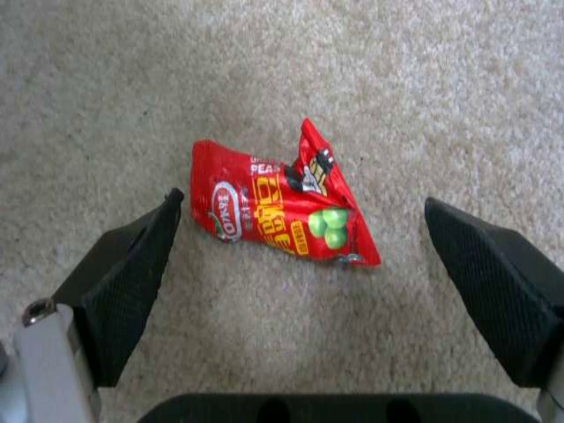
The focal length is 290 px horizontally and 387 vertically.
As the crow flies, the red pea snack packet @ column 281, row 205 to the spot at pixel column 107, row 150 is 0.089 meters.
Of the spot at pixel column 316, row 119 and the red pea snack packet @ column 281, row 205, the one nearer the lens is the red pea snack packet @ column 281, row 205.
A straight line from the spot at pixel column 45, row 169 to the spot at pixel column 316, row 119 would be 0.131 meters long.
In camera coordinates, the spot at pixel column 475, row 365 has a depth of 0.120 meters.
